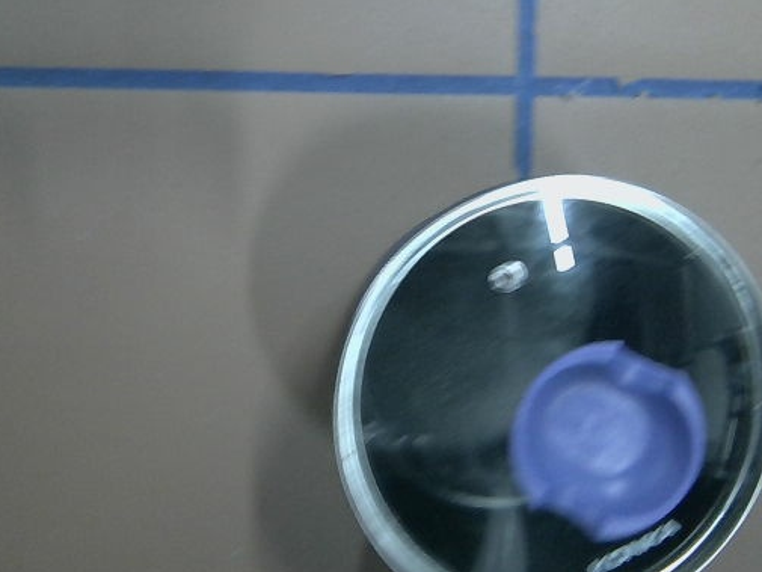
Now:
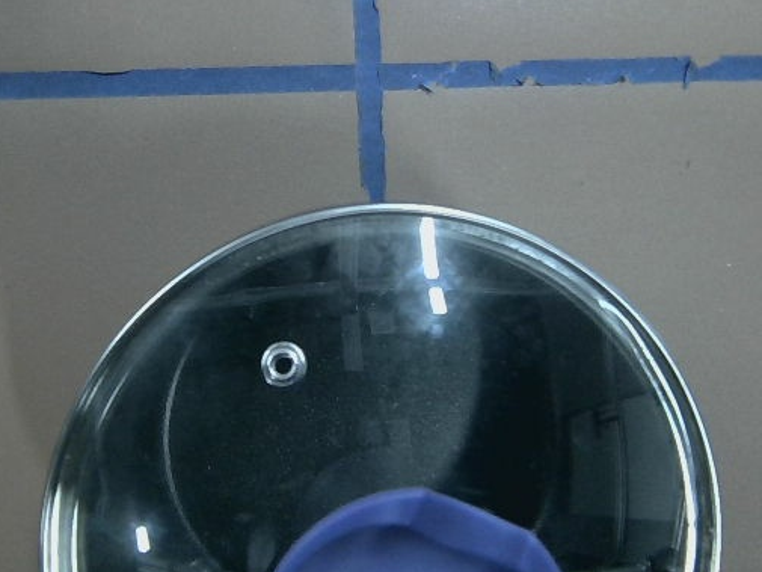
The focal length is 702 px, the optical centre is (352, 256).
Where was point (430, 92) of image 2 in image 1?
[569, 99]
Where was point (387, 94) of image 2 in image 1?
[537, 99]
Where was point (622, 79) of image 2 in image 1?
[713, 95]
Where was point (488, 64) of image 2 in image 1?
[614, 80]
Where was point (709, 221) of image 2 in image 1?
out of view
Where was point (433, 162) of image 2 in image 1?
[569, 151]
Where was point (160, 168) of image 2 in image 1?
[369, 147]
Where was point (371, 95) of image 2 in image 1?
[525, 99]
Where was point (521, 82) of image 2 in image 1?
[637, 94]
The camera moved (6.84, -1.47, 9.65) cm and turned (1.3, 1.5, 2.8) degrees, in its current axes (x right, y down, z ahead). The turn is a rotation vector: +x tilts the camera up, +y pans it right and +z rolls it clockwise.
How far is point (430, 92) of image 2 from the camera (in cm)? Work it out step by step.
Match in image 1: (569, 99)
Lens distortion: small
With the camera's turn undone = (569, 99) rotated by (-1.3, -1.5, -2.8) degrees = (541, 107)
Parallax in x = 541 − 430 = 111 px
Pixels from centre = 541 − 352 = 189 px
Depth = (focal length × move right − pixels from centre × move ahead) / parallax = (702 × 6.84 − 189 × 9.65) / 111 = (4801.68 − 1823.85) / 111 = 2977.83 / 111 = 26.8 cm
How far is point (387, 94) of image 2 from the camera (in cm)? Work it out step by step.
Match in image 1: (537, 99)
Lens distortion: small
With the camera's turn undone = (537, 99) rotated by (-1.3, -1.5, -2.8) degrees = (509, 108)
Parallax in x = 509 − 387 = 122 px
Pixels from centre = 509 − 352 = 157 px
Depth = (focal length × move right − pixels from centre × move ahead) / parallax = (702 × 6.84 − 157 × 9.65) / 122 = (4801.68 − 1515.05) / 122 = 3286.63 / 122 = 26.9 cm
